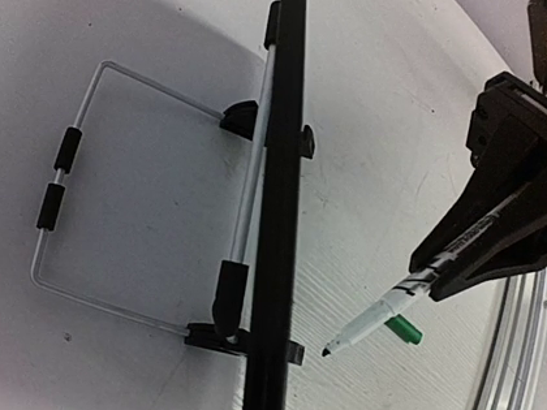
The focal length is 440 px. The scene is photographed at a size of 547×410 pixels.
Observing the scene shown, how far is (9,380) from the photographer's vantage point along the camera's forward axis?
0.192m

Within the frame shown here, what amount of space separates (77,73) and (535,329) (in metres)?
0.535

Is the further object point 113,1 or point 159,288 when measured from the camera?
point 113,1

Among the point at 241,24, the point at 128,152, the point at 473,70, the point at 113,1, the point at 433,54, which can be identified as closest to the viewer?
the point at 128,152

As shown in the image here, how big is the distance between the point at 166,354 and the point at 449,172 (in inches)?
14.26

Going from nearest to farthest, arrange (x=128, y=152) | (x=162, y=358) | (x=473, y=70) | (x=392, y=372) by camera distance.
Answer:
1. (x=162, y=358)
2. (x=128, y=152)
3. (x=392, y=372)
4. (x=473, y=70)

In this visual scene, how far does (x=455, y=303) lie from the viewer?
0.399 meters

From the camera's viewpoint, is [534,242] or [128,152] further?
[128,152]

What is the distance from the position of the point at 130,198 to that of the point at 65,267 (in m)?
0.060

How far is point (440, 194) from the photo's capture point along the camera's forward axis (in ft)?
1.451

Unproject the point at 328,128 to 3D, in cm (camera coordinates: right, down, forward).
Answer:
(4.8, -6.7, 38.2)

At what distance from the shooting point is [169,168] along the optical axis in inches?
11.29

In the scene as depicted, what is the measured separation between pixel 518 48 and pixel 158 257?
0.758 meters

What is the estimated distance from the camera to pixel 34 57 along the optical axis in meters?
0.258

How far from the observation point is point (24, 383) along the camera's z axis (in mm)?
196

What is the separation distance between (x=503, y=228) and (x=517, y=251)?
0.036m

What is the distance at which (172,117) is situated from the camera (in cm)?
30.1

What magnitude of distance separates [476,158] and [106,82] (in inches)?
9.47

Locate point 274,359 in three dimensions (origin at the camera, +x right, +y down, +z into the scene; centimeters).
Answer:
(0.0, 2.4, 6.6)

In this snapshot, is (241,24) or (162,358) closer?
(162,358)

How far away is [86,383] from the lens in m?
0.214

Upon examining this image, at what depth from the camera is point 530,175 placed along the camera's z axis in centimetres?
17.5

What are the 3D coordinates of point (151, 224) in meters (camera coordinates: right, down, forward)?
(-0.075, 0.012, 0.267)
